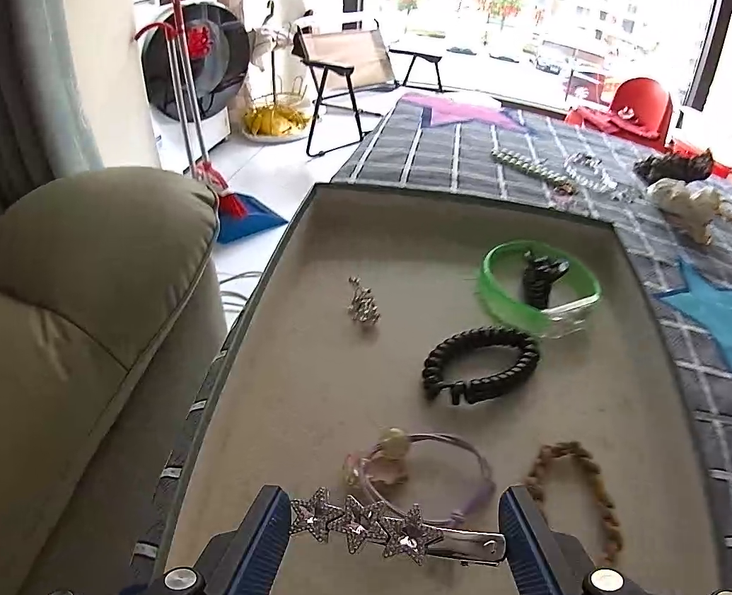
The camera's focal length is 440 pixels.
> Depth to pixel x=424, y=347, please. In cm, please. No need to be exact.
22 centimeters, roughly.
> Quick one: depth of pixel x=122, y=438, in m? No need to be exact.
Pixel x=122, y=438 sits about 0.39 meters away.
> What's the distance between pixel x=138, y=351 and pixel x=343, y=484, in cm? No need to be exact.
Just about 33 centimeters.
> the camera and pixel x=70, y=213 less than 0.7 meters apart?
Yes.
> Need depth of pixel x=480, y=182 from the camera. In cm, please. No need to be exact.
Estimated at 37 centimeters.
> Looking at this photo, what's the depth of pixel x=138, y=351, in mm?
Estimated at 407 millimeters.
